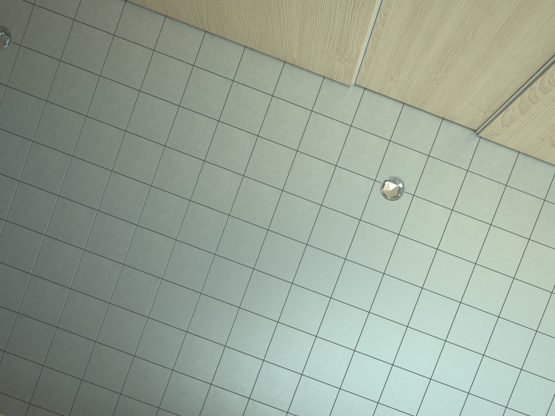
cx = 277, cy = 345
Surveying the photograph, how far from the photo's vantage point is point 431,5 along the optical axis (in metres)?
2.52

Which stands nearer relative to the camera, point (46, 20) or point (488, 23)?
point (488, 23)

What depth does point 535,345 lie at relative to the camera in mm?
3637

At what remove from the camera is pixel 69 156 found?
3.56 metres

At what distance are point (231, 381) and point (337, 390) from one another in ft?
2.78

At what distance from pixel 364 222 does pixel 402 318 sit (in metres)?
0.81

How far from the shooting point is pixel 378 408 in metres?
3.66

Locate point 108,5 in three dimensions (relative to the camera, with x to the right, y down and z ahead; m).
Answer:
(-1.29, -2.59, 3.50)

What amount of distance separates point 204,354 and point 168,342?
292mm

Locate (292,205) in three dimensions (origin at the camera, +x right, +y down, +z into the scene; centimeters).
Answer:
(12, -109, 358)

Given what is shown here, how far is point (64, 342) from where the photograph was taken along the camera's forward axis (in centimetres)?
362

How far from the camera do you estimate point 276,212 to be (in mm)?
3582

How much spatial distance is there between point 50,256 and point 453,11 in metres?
3.14

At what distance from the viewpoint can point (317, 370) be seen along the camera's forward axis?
11.9ft

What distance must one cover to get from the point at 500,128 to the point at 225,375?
2.74m

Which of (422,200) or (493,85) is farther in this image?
(422,200)

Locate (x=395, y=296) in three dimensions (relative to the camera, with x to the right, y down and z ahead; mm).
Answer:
(930, -387, 3616)

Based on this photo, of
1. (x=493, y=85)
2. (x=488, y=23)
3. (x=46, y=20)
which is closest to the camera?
(x=488, y=23)

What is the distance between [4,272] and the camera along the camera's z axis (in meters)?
3.60

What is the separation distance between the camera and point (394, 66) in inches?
124

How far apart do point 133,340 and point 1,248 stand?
4.08 feet

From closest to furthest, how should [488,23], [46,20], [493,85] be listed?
[488,23] → [493,85] → [46,20]
